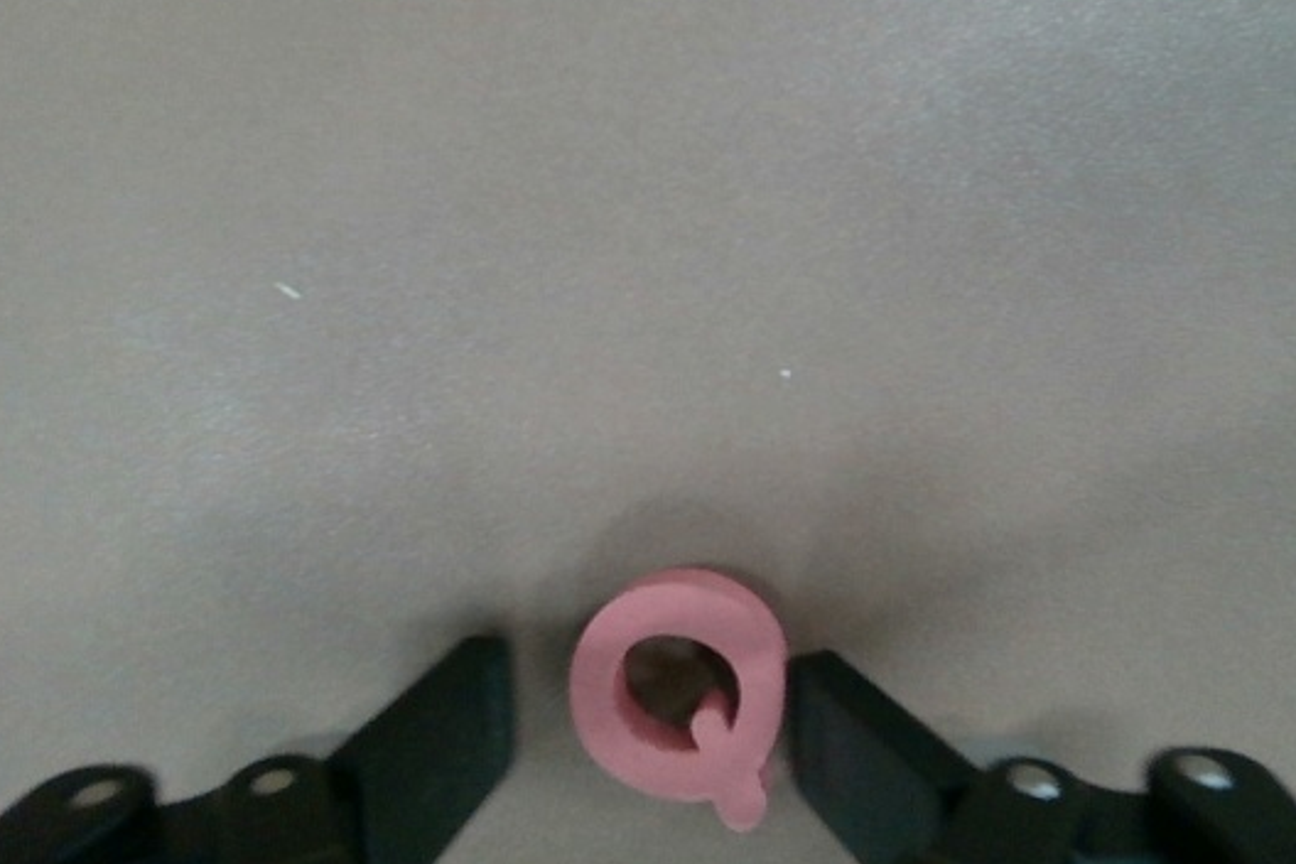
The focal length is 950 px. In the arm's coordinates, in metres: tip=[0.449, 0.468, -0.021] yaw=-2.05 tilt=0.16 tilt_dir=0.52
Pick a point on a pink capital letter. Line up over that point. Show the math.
Pink capital letter: pixel (681, 693)
Spot straight below the gripper: (655, 666)
Error right in the picture ~ 0.007 m
Error up in the picture ~ 0.001 m
Picture right, in the arm's axes = (cos(yaw), sin(yaw)) = (cos(-2.05), sin(-2.05)) = (-0.461, -0.887)
Picture up, in the arm's axes = (-sin(yaw), cos(yaw)) = (0.887, -0.461)
Move = error right * picture right + error up * picture up = 0.007 * (-0.461, -0.887) + 0.001 * (0.887, -0.461) = (-0.002, -0.007) m
Goal = tip + move = (0.449, 0.468) + (-0.002, -0.007) = (0.447, 0.461) m
Length of the move = sqrt((-0.002)**2 + (-0.007)**2) = 0.007 m
Already lined up (within 0.02 m)? 0.007 < 0.02, so yes
